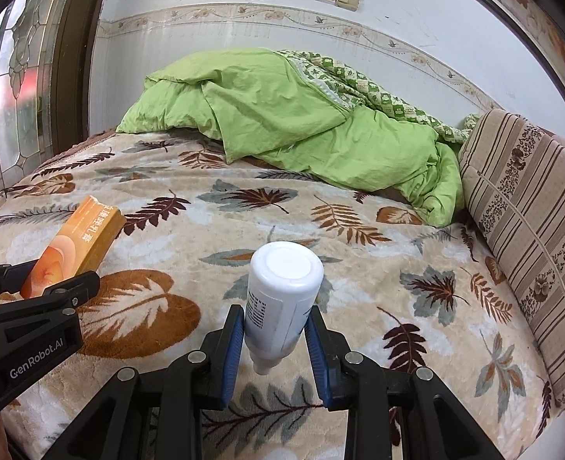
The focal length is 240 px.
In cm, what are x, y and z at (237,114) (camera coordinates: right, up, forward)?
(-10.6, 28.3, 52.7)

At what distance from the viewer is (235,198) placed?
0.407 metres

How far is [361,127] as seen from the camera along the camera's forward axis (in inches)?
23.79

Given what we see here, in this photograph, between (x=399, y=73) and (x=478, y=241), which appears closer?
(x=478, y=241)

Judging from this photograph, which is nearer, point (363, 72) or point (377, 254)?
point (377, 254)

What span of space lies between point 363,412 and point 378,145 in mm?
649

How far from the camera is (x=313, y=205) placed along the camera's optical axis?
463 millimetres

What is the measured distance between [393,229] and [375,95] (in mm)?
509

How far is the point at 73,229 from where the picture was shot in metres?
0.127

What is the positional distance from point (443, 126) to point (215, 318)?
85.6cm

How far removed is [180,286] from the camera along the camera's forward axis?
226 mm

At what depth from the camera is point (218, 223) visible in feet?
1.106

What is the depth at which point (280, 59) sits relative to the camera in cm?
59.2

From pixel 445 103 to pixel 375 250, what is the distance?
2.958 feet

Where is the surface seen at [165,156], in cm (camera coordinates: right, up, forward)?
(-27.7, 18.1, 50.3)

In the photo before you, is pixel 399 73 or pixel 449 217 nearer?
pixel 449 217

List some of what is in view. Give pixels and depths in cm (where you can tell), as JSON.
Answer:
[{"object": "white tube", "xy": [281, 295], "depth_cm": 8.7}, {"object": "striped cushion", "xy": [530, 229]}]

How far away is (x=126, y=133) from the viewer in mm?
603
